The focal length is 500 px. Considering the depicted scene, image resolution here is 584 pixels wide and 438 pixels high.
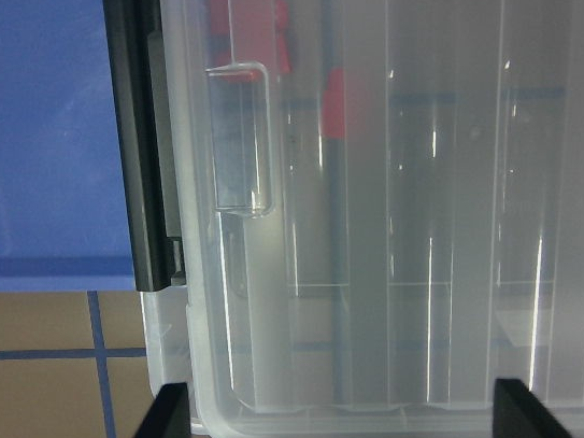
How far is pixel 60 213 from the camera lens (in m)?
0.47

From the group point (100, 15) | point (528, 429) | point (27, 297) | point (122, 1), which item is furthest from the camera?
point (27, 297)

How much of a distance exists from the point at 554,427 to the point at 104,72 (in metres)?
0.43

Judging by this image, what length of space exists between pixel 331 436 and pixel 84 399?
32.7cm

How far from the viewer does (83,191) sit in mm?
461

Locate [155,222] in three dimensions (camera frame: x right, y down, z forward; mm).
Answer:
(-76, 2, 279)

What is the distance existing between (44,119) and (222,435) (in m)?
0.32

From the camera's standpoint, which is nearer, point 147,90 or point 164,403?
point 164,403

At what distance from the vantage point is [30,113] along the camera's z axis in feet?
1.47

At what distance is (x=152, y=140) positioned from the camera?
0.899 feet

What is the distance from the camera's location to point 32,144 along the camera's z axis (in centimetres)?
45.3

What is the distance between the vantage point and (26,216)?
18.44 inches

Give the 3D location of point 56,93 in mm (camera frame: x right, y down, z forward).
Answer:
(-208, -111, 442)

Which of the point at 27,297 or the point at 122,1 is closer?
the point at 122,1

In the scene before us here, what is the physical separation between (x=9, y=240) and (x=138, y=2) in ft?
1.03

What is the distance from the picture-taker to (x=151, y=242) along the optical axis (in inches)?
11.02

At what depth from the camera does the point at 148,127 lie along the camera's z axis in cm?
27.2
